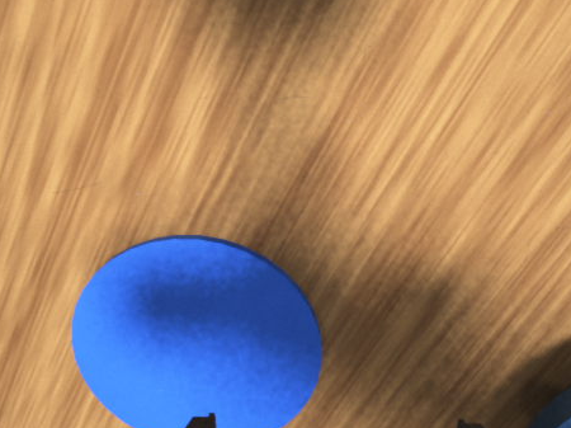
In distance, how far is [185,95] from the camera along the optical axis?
0.162m

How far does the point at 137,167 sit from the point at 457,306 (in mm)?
131

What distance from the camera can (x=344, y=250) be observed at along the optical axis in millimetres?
177

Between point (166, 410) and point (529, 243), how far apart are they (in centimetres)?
16.2

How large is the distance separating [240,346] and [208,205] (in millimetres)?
59

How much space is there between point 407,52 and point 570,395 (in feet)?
0.446

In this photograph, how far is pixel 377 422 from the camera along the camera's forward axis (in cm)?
20.5

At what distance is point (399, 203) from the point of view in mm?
169

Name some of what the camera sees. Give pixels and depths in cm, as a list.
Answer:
- coaster (197, 339): 19.1 cm

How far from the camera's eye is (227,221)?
0.581ft

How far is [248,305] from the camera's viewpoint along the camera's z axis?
184 mm

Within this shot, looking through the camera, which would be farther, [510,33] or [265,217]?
[265,217]

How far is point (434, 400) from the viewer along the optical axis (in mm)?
198

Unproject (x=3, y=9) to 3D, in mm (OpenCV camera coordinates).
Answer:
(-89, -65, 158)

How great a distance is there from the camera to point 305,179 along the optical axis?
169mm

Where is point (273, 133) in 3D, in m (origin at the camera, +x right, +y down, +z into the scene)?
(-0.004, -0.027, 0.164)
